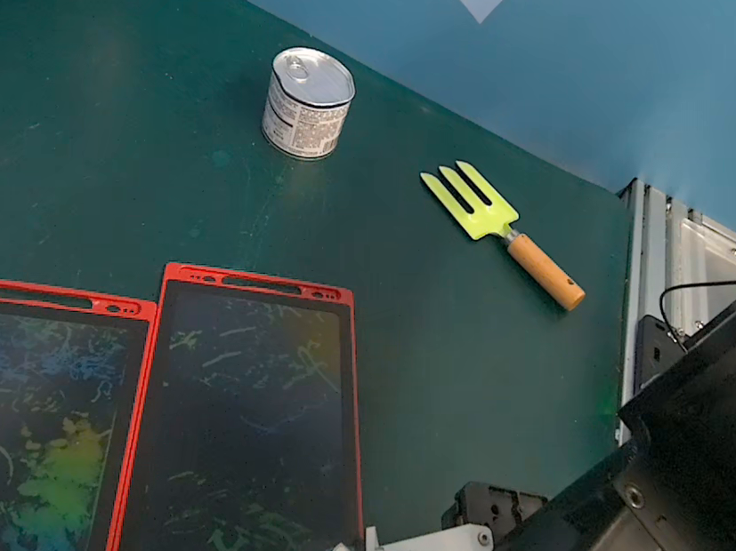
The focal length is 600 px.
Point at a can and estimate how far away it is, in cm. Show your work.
Position in the image: (311, 91)
Edges: (287, 153), (322, 53)
Span in the image = √((322 − 287)² + (153 − 53)²) = 106 px
True span ≈ 9.0 cm
Distance = focal length × true span / span in the image = 600 × 9.0 / 106 = 50.9 cm
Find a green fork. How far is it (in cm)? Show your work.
Position in the image: (477, 205)
Edges: (439, 168), (574, 307)
Span in the image = √((574 − 439)² + (307 − 168)²) = 194 px
True span ≈ 17.8 cm
Distance = focal length × true span / span in the image = 600 × 17.8 / 194 = 55.1 cm
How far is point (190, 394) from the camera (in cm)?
38.5
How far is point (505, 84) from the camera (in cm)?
67.2
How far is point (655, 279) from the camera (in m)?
0.603
